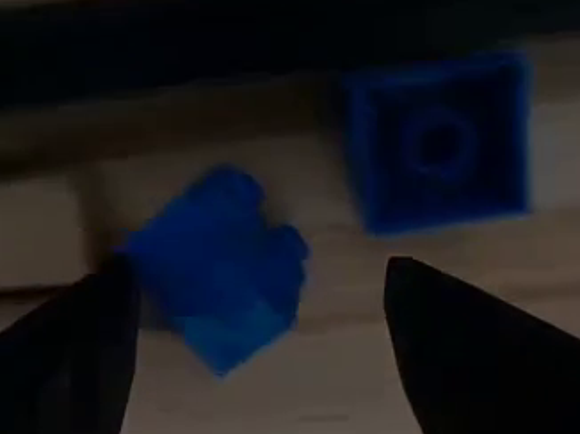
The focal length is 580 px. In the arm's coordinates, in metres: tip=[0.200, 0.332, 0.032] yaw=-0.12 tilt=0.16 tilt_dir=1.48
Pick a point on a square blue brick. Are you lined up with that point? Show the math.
Square blue brick: pixel (436, 143)
Spot straight below the gripper: (270, 287)
Gap right in the image ≈ 0.032 m
Gap up in the image ≈ 0.026 m
Image right, in the arm's axes = (cos(yaw), sin(yaw)) = (cos(-0.12), sin(-0.12)) = (0.993, -0.120)
Image up, in the arm's axes = (-sin(yaw), cos(yaw)) = (0.120, 0.993)
Move = gap right · image right + gap up · image up = 0.032 · (0.993, -0.120) + 0.026 · (0.120, 0.993) = (0.035, 0.022) m
Target = tip + move = (0.200, 0.332) + (0.035, 0.022) = (0.235, 0.354) m
Length of the move = √(0.035² + 0.022²) = 0.041 m
Lined up (within 0.02 m)? 0.041 ≥ 0.02, so no
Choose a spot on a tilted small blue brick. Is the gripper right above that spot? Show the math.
Tilted small blue brick: pixel (217, 269)
Spot straight below the gripper: (270, 287)
Gap right in the image ≈ -0.011 m
Gap up in the image ≈ 0.004 m
Image right, in the arm's axes = (cos(yaw), sin(yaw)) = (cos(-0.12), sin(-0.12)) = (0.993, -0.120)
Image up, in the arm's axes = (-sin(yaw), cos(yaw)) = (0.120, 0.993)
Move = gap right · image right + gap up · image up = -0.011 · (0.993, -0.120) + 0.004 · (0.120, 0.993) = (-0.010, 0.005) m
Target = tip + move = (0.200, 0.332) + (-0.010, 0.005) = (0.190, 0.337) m
Length of the move = √((-0.010)² + 0.005²) = 0.011 m
Lined up (within 0.02 m)? 0.011 < 0.02, so yes
